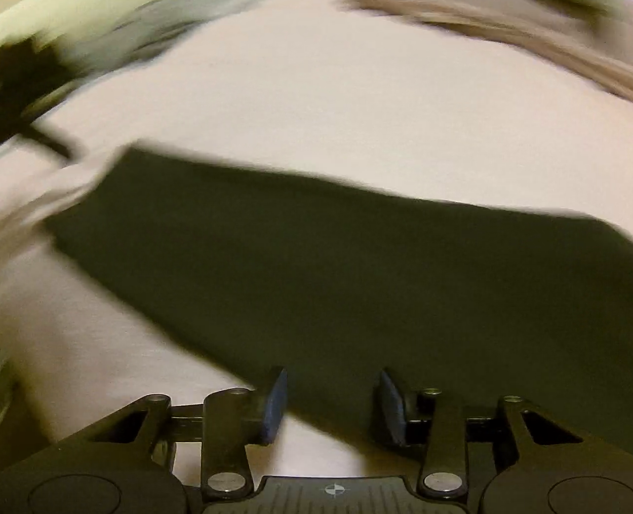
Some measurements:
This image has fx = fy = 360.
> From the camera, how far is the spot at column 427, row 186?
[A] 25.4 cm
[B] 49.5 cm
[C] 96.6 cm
A
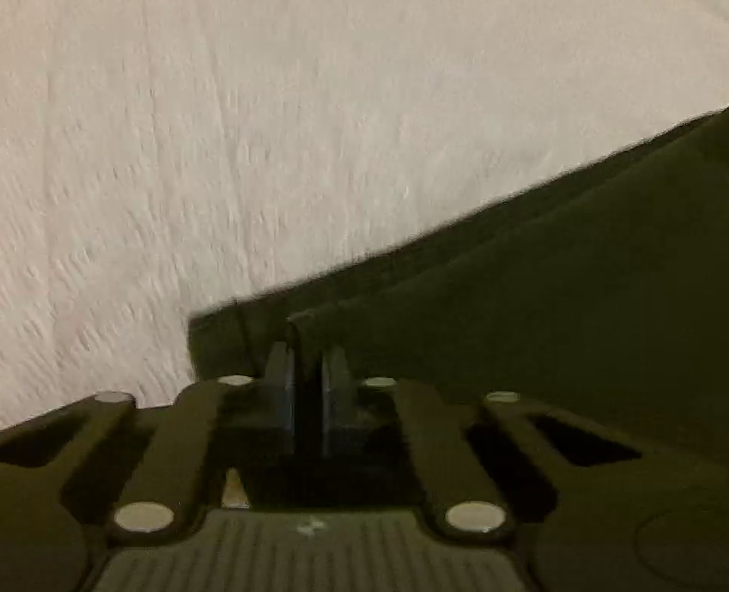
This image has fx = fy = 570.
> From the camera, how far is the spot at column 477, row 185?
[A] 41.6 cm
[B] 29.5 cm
B
